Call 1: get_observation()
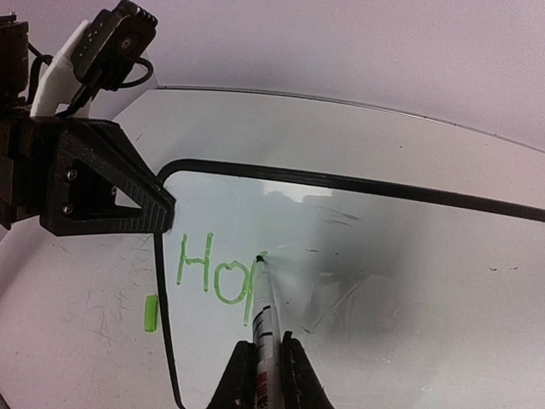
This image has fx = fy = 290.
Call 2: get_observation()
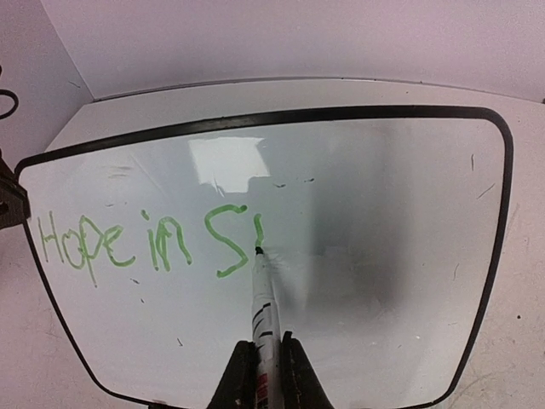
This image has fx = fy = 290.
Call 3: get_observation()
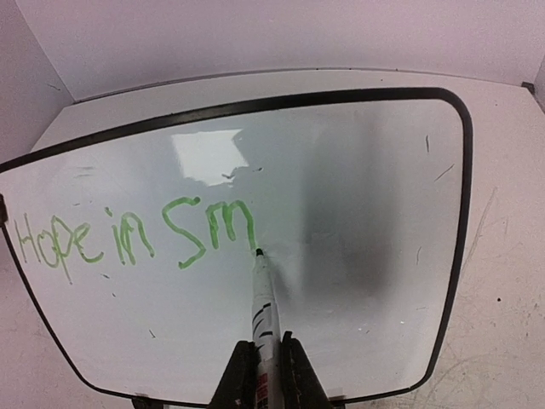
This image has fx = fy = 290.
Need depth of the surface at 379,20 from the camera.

16.1 inches

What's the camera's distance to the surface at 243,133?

4.8 inches

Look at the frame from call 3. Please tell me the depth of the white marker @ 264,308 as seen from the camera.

4.2 inches

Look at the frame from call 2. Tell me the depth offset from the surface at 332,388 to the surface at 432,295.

-1.1 inches

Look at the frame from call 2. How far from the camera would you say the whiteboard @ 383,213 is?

4.9 inches

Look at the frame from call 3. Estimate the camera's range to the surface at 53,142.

22.0 inches

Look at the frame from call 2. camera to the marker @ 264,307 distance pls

4.3 inches

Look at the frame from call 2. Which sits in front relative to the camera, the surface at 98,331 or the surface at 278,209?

The surface at 278,209

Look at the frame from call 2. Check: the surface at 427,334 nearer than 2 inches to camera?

No

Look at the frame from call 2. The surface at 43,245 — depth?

6.1 inches

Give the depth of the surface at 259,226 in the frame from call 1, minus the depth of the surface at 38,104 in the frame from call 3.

-18.6 inches

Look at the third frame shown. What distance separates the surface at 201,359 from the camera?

6.7 inches

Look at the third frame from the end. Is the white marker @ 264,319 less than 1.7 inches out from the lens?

No

